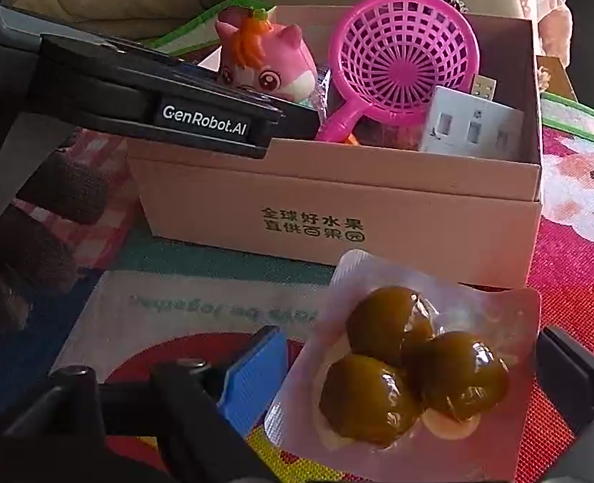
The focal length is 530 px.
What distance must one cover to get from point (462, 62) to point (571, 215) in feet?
0.34

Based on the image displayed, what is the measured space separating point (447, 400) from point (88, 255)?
0.23 m

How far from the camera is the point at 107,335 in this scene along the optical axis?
241mm

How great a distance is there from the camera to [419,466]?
12.4 cm

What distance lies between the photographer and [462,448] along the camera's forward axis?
12.3 centimetres

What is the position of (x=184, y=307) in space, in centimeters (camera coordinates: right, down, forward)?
(-5.4, 3.1, 24.9)

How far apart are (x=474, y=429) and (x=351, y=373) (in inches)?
1.36

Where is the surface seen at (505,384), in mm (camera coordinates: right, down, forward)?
(52, 37, 125)

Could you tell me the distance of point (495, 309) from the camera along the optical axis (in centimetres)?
14.9

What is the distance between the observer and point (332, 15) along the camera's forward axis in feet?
1.19

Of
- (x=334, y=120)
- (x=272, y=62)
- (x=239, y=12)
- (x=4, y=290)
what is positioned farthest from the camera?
(x=239, y=12)

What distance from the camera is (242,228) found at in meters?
0.26

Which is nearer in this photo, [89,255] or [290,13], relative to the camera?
[89,255]

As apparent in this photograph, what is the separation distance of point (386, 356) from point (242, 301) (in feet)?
0.40

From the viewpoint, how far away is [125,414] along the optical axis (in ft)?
0.31

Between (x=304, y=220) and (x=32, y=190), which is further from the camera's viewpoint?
(x=304, y=220)

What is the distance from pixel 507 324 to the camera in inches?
5.63

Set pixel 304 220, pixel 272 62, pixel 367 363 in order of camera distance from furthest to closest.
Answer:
1. pixel 304 220
2. pixel 272 62
3. pixel 367 363

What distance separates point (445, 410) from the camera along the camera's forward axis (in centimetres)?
12.5

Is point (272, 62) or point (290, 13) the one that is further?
point (290, 13)

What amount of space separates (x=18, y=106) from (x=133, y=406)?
0.310ft

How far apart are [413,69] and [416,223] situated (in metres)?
0.12

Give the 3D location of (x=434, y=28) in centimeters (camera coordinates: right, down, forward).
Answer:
(7.4, -12.1, 27.6)
